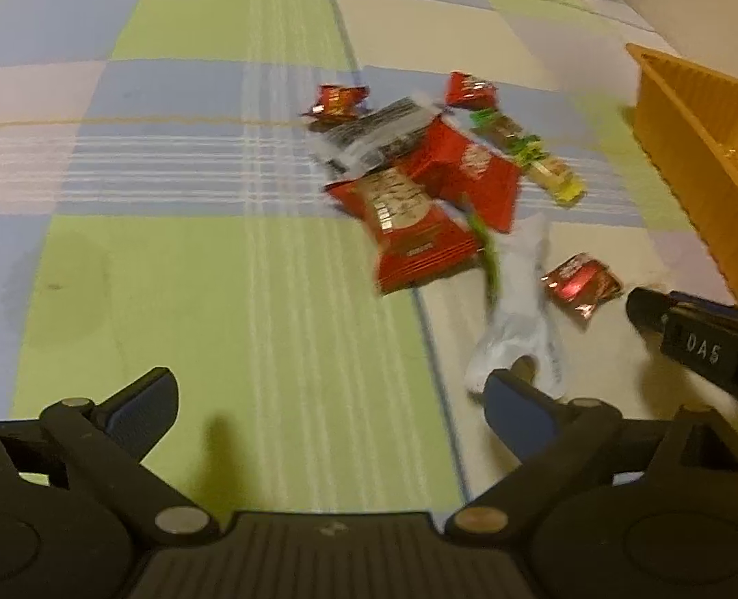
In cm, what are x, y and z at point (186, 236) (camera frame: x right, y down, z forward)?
(-8.5, -2.8, 22.7)

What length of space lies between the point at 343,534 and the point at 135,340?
0.161 meters

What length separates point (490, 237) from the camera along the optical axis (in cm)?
24.8

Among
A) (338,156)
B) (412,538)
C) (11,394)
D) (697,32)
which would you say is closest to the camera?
(412,538)

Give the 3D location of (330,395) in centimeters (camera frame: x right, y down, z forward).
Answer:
(-1.5, 3.8, 20.0)

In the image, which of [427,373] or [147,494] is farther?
[427,373]

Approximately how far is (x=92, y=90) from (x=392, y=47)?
0.741 feet

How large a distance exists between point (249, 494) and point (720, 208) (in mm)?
316

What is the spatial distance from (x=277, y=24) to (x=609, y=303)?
314 mm

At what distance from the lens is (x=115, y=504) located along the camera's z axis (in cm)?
6.3

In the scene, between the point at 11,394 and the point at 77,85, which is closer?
the point at 11,394

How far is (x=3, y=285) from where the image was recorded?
0.618ft

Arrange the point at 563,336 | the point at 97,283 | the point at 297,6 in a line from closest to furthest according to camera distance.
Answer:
the point at 97,283
the point at 563,336
the point at 297,6

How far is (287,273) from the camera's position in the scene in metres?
0.228

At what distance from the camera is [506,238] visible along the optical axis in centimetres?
26.2

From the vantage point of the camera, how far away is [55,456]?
79 millimetres

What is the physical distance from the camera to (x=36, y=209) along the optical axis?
0.214m

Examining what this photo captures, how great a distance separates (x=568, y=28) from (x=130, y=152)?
18.23 inches

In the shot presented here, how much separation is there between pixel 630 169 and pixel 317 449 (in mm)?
297

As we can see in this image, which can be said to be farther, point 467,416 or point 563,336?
point 563,336

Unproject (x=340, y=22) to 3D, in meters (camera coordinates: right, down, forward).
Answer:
(-0.021, -0.225, 0.374)

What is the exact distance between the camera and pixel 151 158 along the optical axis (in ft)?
0.816

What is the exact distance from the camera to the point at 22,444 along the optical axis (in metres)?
0.079
